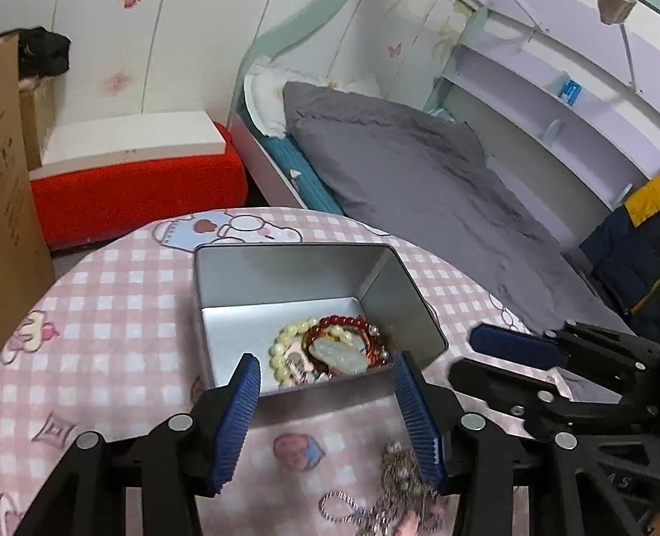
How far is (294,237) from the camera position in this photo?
306 mm

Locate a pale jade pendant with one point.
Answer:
[337, 354]

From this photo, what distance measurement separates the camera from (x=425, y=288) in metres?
0.334

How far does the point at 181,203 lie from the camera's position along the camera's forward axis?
3.398 ft

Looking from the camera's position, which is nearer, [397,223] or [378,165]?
[397,223]

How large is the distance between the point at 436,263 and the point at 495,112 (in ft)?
5.165

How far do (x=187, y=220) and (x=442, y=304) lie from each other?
0.262 metres

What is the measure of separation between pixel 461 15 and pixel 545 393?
1.960 m

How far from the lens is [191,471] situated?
6.0 cm

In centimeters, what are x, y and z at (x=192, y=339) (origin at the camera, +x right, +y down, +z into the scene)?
(-9.4, 4.8, 20.7)

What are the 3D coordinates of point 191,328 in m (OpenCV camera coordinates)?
(-0.096, 0.041, 0.212)

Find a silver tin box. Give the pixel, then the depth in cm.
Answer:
(229, 289), 21.8 cm

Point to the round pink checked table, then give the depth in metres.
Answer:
(111, 321), 0.190 metres

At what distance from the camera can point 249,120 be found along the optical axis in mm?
1108

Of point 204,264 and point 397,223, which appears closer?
point 204,264

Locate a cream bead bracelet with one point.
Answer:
(278, 345)

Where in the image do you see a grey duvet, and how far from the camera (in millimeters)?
(431, 198), 956 millimeters

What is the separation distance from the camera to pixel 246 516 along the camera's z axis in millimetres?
141

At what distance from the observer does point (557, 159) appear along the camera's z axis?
1.226 meters

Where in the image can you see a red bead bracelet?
(343,321)

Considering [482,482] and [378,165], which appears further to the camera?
[378,165]

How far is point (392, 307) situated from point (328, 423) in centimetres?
9.7

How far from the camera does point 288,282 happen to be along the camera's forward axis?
0.235 meters
